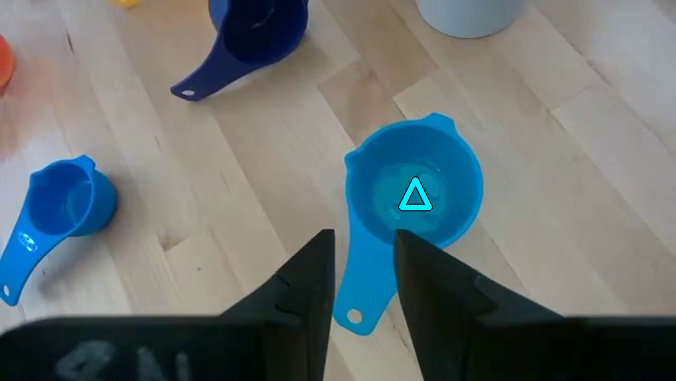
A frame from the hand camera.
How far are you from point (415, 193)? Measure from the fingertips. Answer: 17.0 cm.
